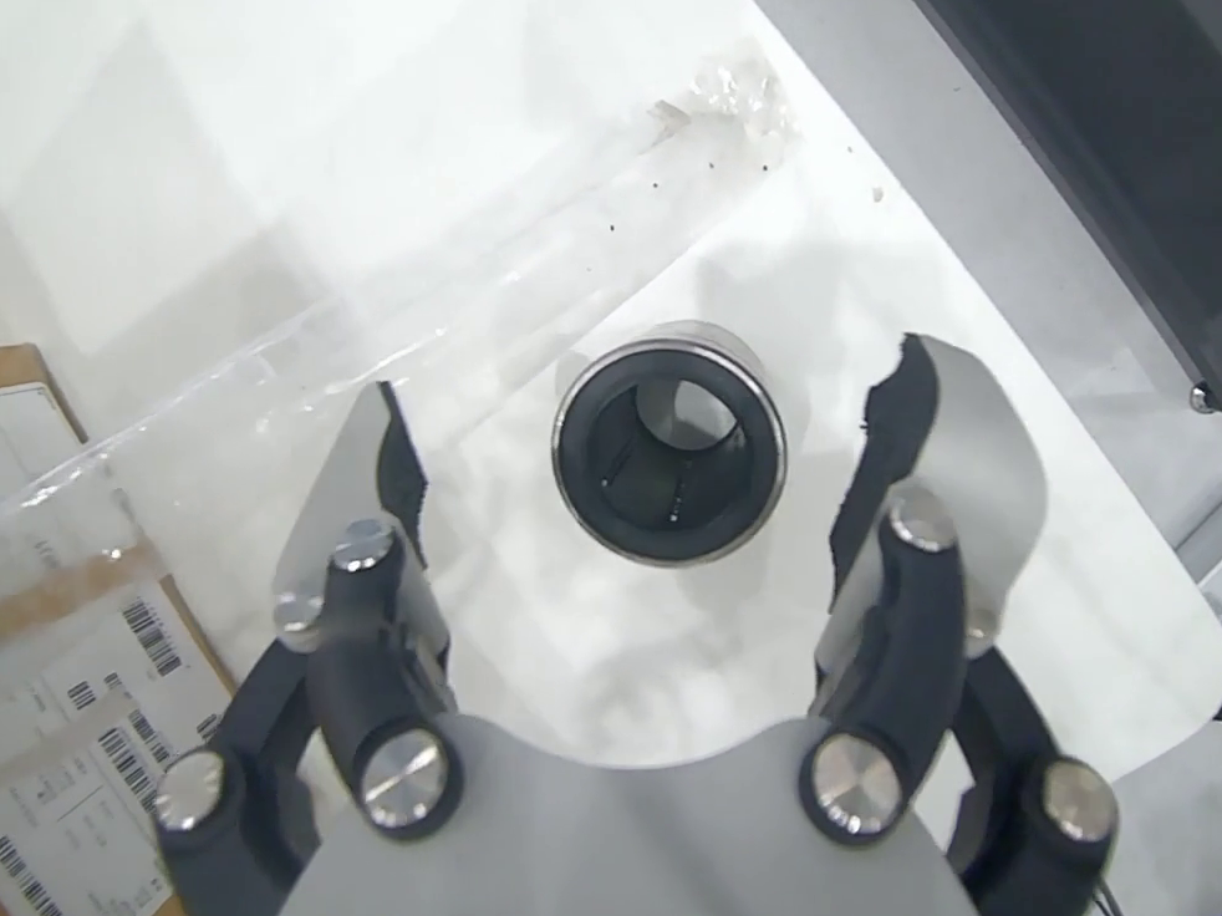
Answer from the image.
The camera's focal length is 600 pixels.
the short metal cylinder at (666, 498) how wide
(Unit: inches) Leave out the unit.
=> 2.0
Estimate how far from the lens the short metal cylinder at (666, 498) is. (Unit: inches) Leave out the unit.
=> 5.8
